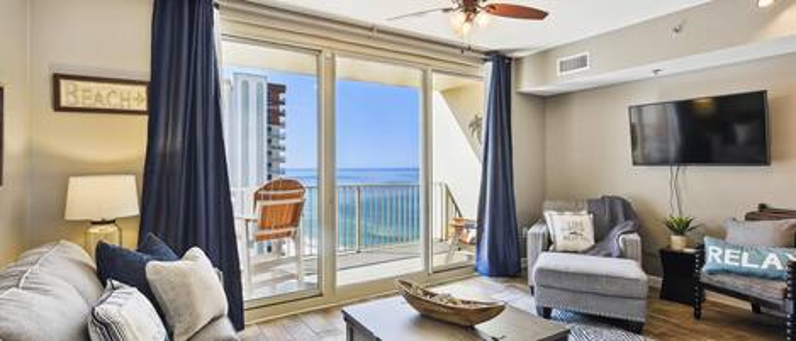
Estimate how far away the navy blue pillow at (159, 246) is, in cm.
206.8
